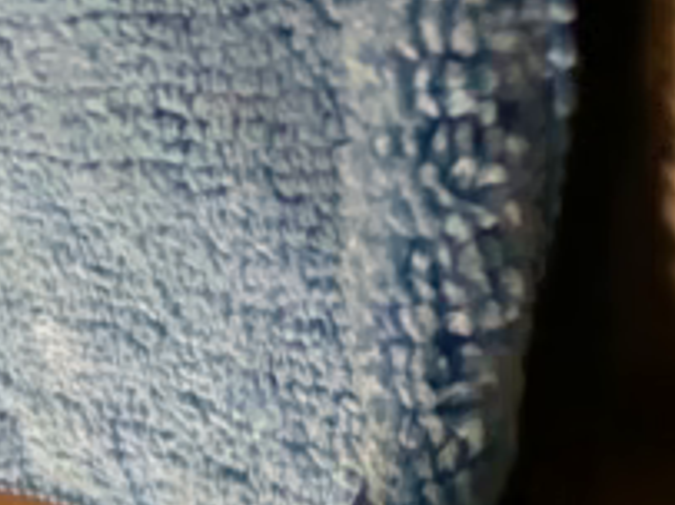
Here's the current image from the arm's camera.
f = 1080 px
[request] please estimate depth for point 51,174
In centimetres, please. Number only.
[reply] 12.0
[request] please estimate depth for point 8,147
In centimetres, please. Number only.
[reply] 12.5
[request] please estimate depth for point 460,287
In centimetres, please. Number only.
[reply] 7.9
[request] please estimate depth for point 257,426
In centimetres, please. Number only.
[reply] 11.4
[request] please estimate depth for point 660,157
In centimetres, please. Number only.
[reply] 6.7
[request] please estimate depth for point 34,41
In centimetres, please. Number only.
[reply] 11.1
